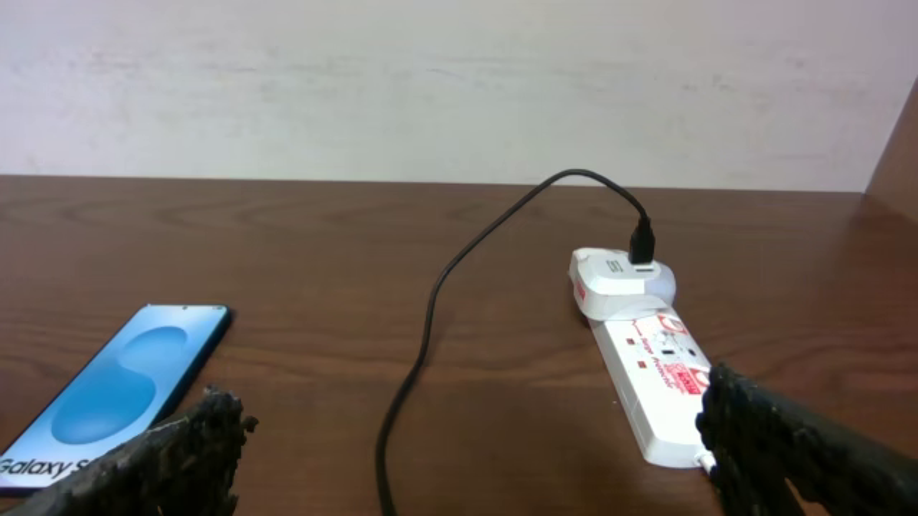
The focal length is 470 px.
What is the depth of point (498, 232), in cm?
50.0
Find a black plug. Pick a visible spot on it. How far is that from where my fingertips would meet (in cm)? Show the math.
Where the fingertips would meet: pixel (453, 426), depth ≈ 9.5 cm
Black plug: pixel (641, 237), depth ≈ 33.3 cm
Ahead = object depth − fingertip depth = 33.3 − 9.5 = 23.8 cm
Right of the fingertips ≈ 13.5 cm
Down from the fingertips ≈ -4.8 cm
Total distance = √(ahead² + right² + down²) = √(23.8² + 13.5² + (-4.8)²) = 27.8 cm
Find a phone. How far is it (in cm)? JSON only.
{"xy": [125, 392], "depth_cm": 29.3}
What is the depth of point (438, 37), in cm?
52.2
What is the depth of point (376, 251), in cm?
46.3
